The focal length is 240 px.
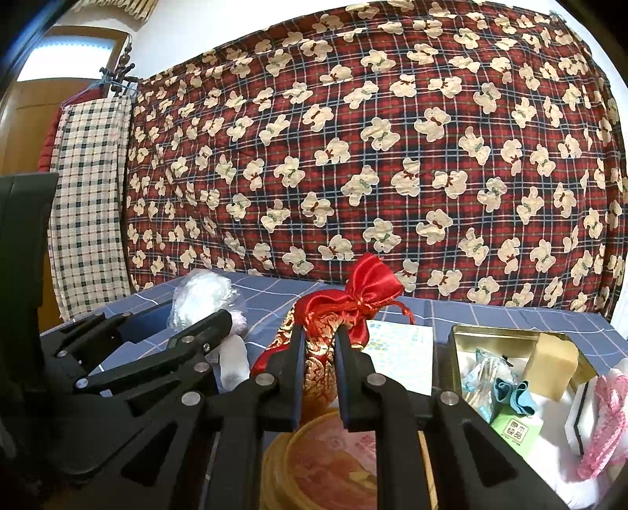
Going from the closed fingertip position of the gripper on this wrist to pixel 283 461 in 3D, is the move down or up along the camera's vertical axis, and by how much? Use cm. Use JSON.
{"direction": "down", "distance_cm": 7.2}

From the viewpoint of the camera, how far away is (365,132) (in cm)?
41.4

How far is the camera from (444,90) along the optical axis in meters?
0.326

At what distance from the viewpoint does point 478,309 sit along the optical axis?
0.412 metres

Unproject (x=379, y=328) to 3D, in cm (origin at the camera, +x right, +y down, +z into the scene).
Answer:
(6.9, 6.5, 25.5)

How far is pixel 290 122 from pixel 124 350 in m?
0.542

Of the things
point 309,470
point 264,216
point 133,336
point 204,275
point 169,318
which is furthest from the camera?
point 264,216

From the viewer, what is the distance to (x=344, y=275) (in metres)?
0.531

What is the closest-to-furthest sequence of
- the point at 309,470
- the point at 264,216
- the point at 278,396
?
the point at 278,396, the point at 309,470, the point at 264,216

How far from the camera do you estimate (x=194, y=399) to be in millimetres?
63

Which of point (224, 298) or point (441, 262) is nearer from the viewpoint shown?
point (224, 298)

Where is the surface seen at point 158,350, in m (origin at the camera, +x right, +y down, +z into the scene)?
(-0.222, 0.112, 0.271)

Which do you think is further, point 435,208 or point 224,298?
point 435,208

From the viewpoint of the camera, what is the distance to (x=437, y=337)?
0.325 metres

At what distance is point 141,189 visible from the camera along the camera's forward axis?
2.379 ft

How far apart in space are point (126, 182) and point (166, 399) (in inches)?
43.12

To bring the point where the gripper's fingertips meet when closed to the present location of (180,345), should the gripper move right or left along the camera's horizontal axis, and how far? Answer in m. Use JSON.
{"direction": "left", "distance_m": 0.067}

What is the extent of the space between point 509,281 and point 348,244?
1.233 ft

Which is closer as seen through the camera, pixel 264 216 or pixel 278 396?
pixel 278 396

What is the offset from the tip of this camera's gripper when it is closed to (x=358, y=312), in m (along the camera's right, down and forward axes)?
(0.022, -0.013, 0.004)

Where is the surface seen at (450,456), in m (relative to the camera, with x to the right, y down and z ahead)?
(0.036, 0.051, 0.043)

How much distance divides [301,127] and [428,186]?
0.291 m

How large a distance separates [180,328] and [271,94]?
22.99 inches

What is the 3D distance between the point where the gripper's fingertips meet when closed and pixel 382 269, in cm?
5.7

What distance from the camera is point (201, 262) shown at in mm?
714

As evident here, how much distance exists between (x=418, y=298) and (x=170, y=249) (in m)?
0.795

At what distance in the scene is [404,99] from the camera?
14.44 inches
